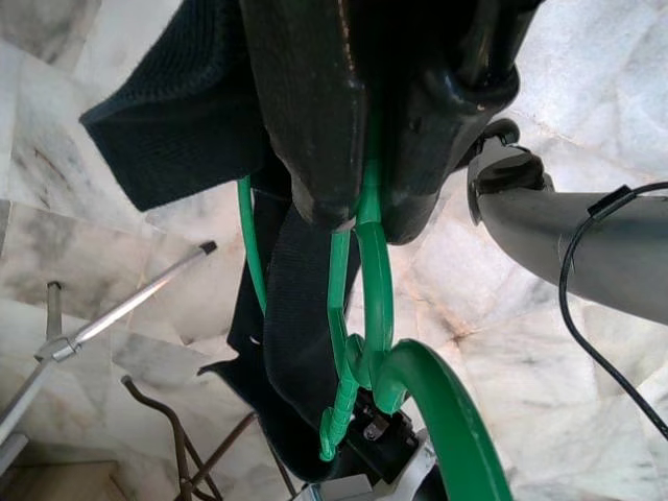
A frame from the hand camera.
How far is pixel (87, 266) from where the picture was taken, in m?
1.044
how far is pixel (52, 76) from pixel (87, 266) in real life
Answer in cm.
44.5
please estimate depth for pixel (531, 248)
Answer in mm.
369
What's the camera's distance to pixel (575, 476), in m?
1.319
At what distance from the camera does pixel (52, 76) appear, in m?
0.845
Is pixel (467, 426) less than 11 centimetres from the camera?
Yes
